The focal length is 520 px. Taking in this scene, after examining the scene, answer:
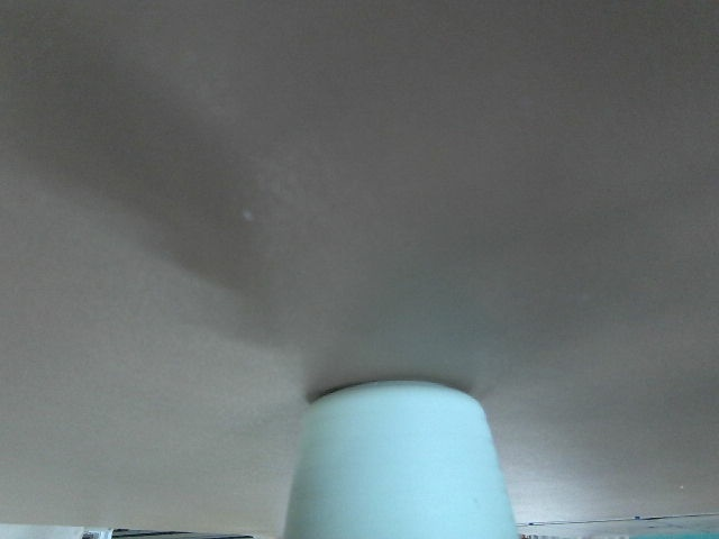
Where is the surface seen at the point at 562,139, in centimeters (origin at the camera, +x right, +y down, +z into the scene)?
(2.5, -1.6, 6.4)

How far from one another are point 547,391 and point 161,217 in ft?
0.424

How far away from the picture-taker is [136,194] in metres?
0.073

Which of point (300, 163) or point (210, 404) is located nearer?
point (300, 163)

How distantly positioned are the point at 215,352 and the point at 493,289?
6.8cm

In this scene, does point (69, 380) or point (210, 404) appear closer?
point (69, 380)

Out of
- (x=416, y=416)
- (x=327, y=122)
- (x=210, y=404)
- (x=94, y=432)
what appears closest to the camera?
(x=327, y=122)

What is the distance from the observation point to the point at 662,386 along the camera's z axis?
0.519 ft

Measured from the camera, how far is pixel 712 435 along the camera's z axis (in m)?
0.223

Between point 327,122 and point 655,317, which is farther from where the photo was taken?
point 655,317

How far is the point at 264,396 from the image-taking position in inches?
6.36

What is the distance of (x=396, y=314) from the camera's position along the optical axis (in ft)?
0.357

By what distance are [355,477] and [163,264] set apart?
0.244 feet

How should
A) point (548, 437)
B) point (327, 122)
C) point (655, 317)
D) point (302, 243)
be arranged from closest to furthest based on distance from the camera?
point (327, 122)
point (302, 243)
point (655, 317)
point (548, 437)

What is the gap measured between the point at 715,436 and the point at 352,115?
0.243 m

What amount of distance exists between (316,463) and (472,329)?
5.8cm

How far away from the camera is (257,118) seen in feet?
0.199

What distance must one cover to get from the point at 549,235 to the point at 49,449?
0.779 ft

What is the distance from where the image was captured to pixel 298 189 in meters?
0.072

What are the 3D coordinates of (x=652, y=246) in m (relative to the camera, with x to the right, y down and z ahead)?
(0.049, -0.004, 0.087)

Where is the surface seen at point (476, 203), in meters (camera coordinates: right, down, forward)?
(0.017, -0.010, 0.076)

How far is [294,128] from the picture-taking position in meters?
0.062

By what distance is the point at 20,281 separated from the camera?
0.094 m
